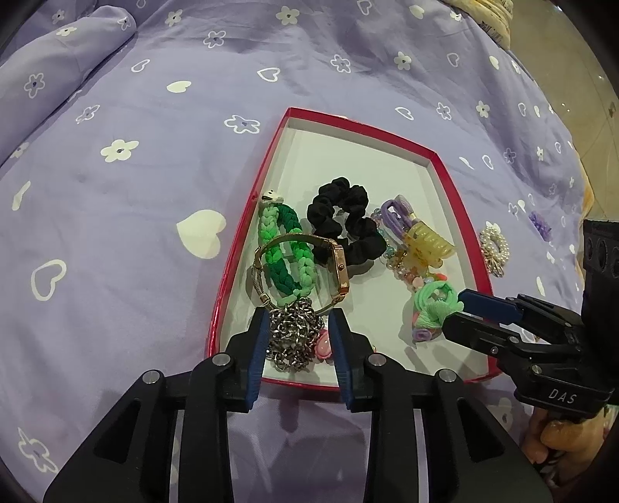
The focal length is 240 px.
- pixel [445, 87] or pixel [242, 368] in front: Pixel [242, 368].
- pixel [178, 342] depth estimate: 12 cm.
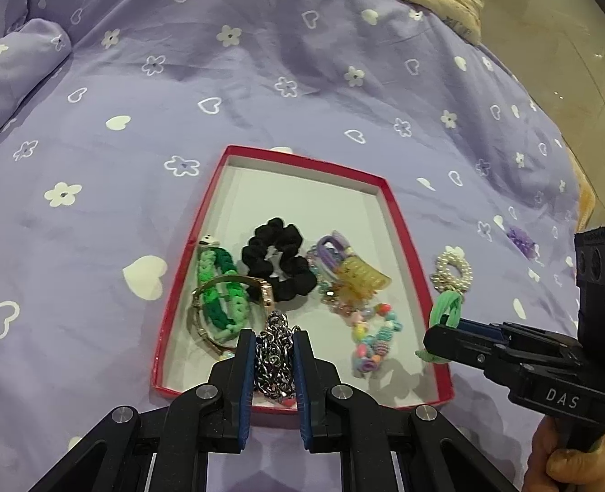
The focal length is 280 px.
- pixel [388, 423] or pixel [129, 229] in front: Pixel [388, 423].
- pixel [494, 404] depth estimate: 20 cm.
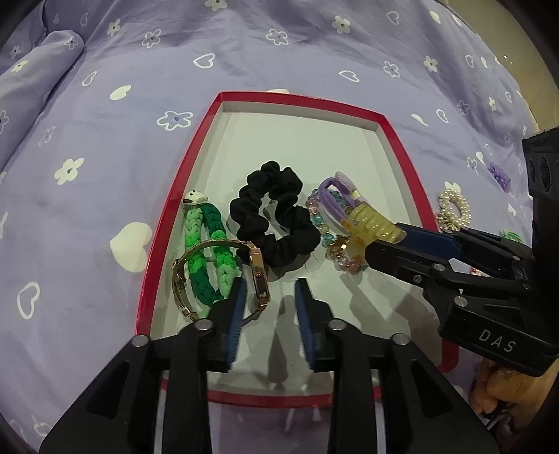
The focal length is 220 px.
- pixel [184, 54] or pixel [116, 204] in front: Pixel [116, 204].
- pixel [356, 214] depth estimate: 14 cm.
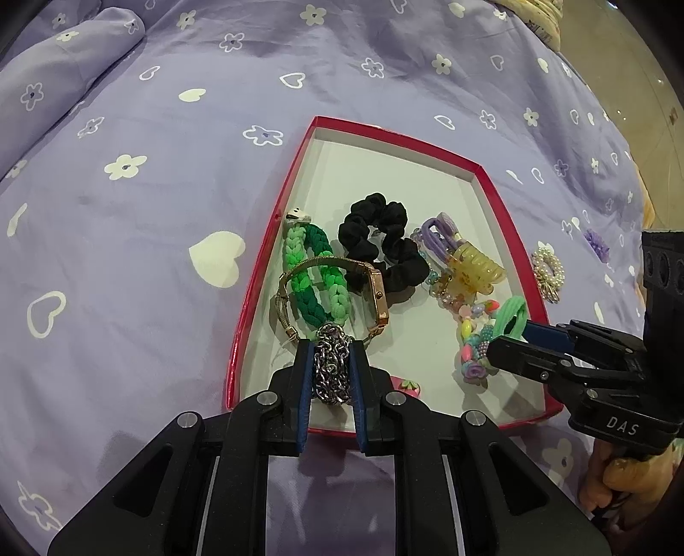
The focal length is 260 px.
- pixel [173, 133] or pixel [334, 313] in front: Pixel [334, 313].
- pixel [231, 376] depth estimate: 10 cm.
